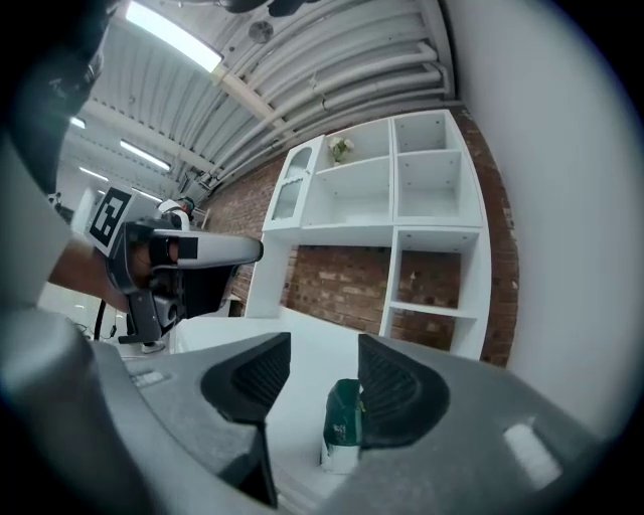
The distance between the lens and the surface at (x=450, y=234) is 16 inches.
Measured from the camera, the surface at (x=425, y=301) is 24 inches away.
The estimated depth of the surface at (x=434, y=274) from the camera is 24 inches.
